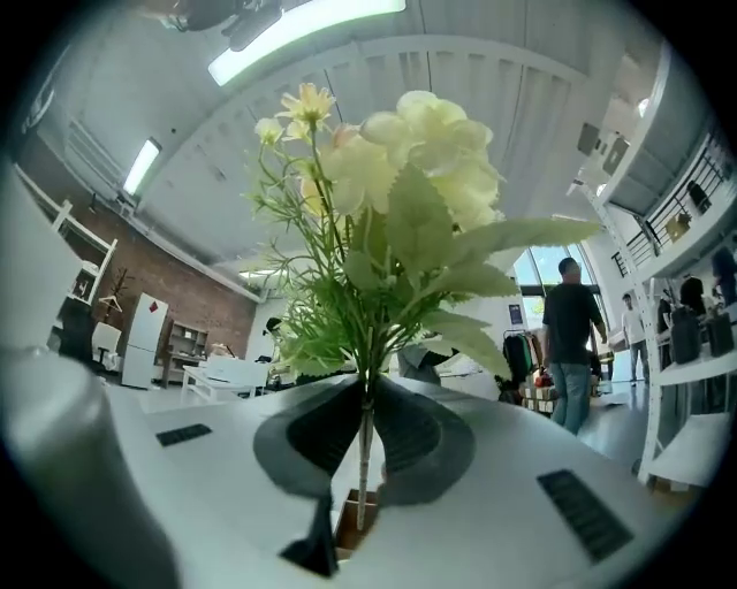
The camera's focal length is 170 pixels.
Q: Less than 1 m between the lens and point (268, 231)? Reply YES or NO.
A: NO
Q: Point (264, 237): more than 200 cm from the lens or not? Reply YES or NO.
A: YES
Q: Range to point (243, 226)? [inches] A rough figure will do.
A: 90
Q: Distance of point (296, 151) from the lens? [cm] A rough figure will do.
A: 128
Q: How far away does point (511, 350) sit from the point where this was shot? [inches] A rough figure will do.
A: 100
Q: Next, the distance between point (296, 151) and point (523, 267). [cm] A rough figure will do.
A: 538
